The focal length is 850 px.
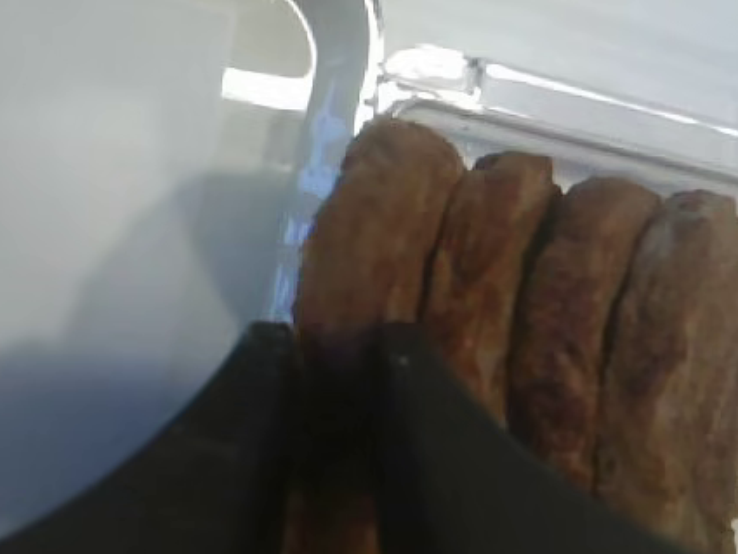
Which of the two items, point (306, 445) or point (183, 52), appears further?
point (183, 52)

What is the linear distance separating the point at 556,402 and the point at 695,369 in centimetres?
3.7

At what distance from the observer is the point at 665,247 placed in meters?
0.181

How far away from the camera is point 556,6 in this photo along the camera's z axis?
229 mm

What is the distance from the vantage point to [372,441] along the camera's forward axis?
11.8 centimetres

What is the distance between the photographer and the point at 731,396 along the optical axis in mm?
218

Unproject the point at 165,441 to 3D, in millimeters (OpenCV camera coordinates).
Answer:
(-20, 16, 85)

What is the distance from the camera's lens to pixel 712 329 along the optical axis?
7.45 inches

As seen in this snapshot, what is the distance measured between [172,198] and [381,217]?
7.8 centimetres

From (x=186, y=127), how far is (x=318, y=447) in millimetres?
105

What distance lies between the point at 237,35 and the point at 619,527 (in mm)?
165

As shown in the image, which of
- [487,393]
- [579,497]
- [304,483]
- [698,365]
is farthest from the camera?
[698,365]

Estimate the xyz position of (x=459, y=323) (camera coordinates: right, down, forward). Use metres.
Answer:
(0.016, 0.008, 0.152)

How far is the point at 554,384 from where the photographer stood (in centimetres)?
16.0

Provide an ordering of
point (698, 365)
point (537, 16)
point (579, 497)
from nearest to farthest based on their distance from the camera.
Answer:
point (579, 497) → point (698, 365) → point (537, 16)

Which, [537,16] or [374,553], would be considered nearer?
[374,553]

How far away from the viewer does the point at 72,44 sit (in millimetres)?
195

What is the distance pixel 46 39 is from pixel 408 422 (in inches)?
5.86

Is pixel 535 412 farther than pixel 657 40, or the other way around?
pixel 657 40

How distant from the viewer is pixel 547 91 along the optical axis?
0.621 ft

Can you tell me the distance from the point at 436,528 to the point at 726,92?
0.213 meters

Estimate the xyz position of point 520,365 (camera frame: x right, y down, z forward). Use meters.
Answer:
(0.028, 0.016, 0.160)

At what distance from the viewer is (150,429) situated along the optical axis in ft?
0.677
